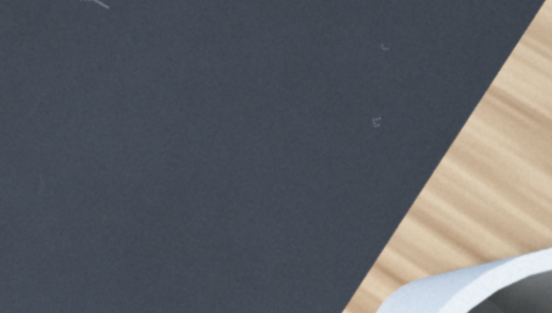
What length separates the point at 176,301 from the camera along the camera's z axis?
0.185 metres

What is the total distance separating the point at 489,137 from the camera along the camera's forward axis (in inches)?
7.52

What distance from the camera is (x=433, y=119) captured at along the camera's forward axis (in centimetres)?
19.2

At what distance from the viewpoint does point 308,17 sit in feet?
0.644

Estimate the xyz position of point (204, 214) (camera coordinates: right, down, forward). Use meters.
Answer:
(-0.022, 0.018, 0.188)

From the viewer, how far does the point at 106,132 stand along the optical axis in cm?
19.1

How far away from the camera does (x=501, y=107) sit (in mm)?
192

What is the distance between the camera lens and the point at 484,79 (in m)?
0.193

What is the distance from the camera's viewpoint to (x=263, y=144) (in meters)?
0.191

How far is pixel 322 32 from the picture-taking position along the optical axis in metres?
0.196

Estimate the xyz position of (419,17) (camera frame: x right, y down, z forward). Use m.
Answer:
(0.044, -0.043, 0.196)

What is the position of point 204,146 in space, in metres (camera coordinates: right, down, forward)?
(-0.022, -0.003, 0.191)
